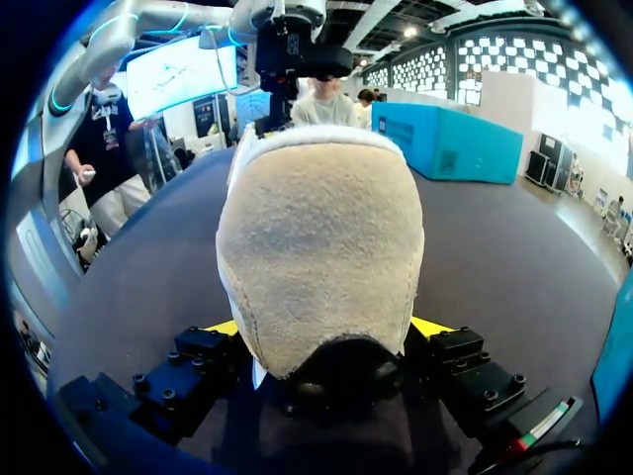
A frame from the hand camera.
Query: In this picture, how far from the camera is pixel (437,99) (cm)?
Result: It's roughly 411.1 cm from the lens.
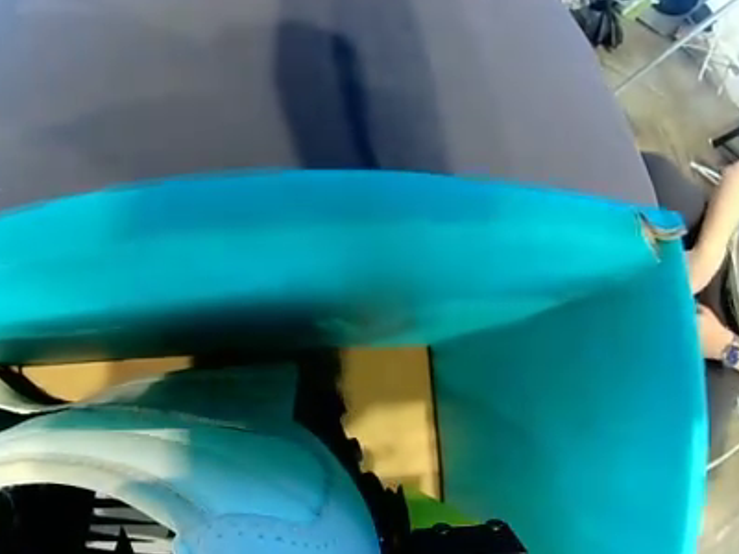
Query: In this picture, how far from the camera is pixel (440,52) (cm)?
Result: It's roughly 25.1 cm from the lens.
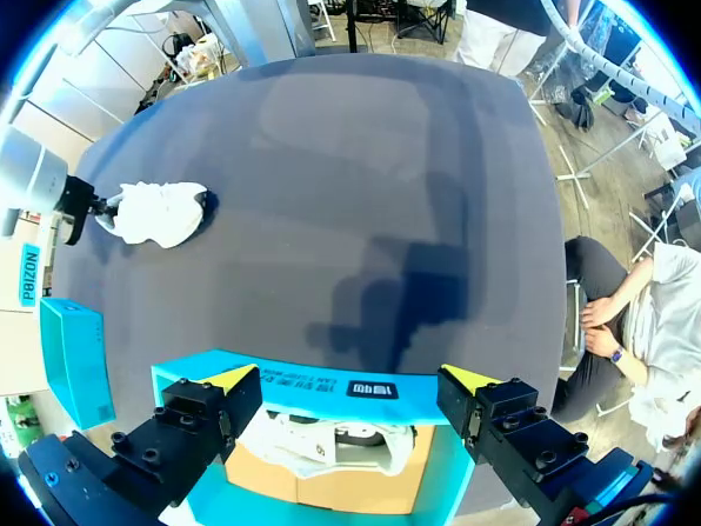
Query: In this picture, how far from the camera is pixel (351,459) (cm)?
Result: It's roughly 22.4 cm from the lens.
